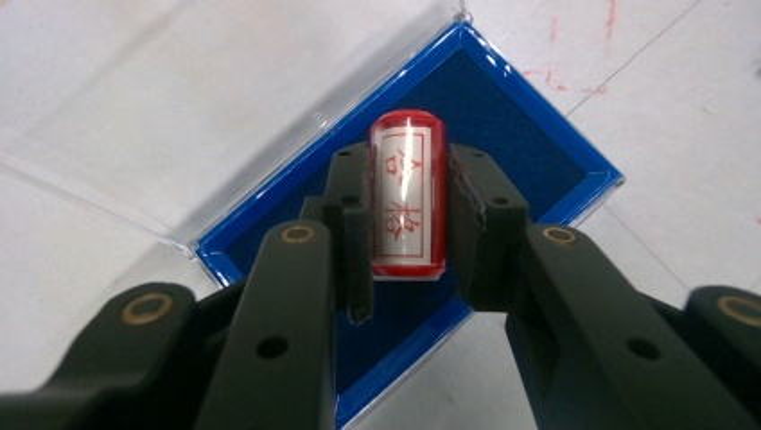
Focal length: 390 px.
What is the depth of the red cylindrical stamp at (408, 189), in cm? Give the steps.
Real size ≈ 4.6 cm
Endpoints: (408, 110), (408, 276)
Size in pixels = 276 − 110 = 166 px
Depth = focal length × real size / size in pixels = 390 × 4.6 / 166 = 10.8 cm
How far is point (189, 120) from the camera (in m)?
0.16
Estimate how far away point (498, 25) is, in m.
0.16
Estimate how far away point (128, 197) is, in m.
0.16
